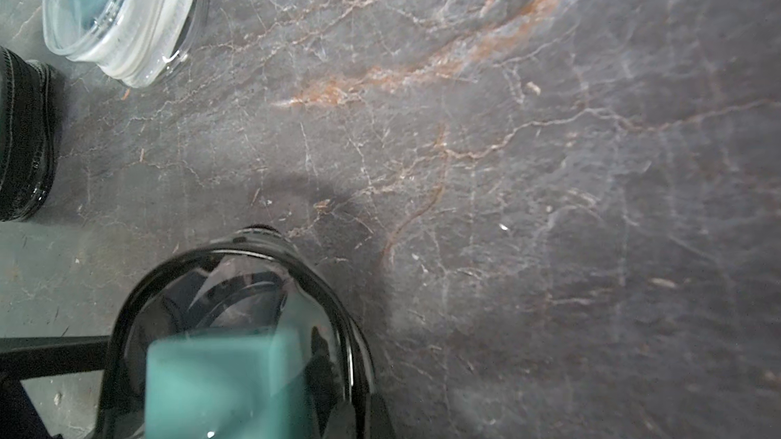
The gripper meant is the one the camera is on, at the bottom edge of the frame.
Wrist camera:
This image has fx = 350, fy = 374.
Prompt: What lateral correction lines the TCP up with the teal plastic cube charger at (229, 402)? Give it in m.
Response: 0.032 to the left

